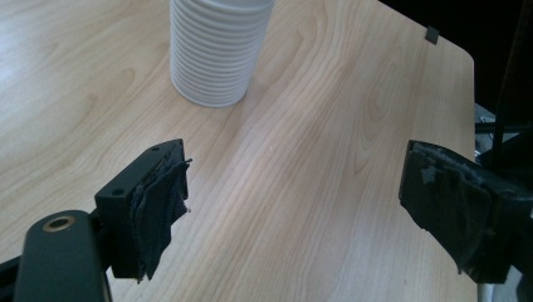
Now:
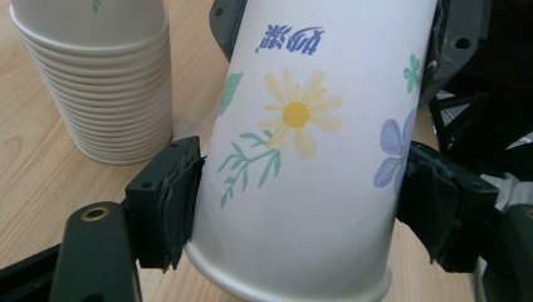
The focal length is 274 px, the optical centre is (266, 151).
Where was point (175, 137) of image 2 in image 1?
[247, 94]
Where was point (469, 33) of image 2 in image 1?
moved
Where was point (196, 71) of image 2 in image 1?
[271, 42]
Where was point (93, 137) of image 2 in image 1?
[191, 78]
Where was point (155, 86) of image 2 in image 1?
[248, 45]
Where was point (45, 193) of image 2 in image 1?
[148, 114]
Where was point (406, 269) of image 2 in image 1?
[422, 245]
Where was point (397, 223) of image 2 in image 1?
hidden
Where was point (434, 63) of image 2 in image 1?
moved
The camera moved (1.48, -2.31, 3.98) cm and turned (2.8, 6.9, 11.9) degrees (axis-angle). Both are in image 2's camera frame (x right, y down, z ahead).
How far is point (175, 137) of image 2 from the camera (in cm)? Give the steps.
In image 1: (247, 94)
Lens distortion: small
With the camera's turn undone = (247, 94) rotated by (-2.8, -6.9, -11.9) degrees = (204, 115)
Parallax in x = 204 - 175 = 29 px
Pixels from centre = 204 - 266 = -62 px
Depth = (focal length * move right - pixels from centre * move ahead) / parallax = (274 * 1.48 - (-62) * 3.98) / 29 = (405.52 - (-246.76)) / 29 = 652.28 / 29 = 22.5 cm
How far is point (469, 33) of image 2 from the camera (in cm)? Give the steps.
In image 1: it moved, so can't triangulate
Estimated depth ~ 7.8 cm
